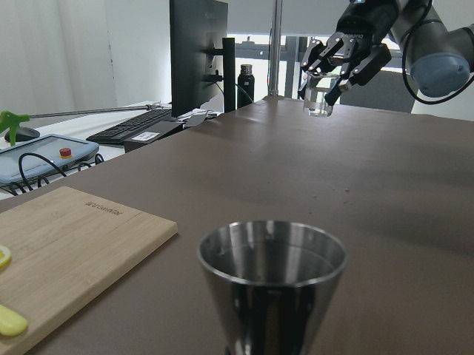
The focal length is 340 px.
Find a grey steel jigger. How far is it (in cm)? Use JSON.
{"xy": [274, 271], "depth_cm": 13.2}
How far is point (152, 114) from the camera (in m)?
1.376
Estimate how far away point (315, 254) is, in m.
0.123
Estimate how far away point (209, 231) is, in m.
0.499
